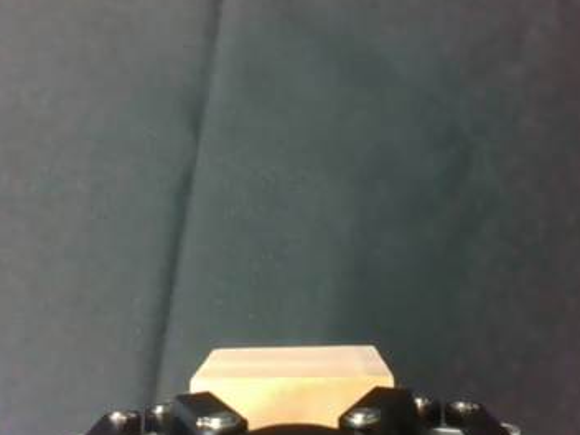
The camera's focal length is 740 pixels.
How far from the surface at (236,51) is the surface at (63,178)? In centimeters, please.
Just about 9.5 cm.

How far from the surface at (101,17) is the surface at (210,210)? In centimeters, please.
Just about 9.8 cm.

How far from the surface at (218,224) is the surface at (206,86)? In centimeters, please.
Just about 6.1 cm.

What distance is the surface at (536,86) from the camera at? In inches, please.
I'd say 12.7 in.

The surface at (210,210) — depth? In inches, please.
Looks like 13.0 in.

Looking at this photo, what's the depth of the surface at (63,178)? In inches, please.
It's roughly 13.1 in from the lens.

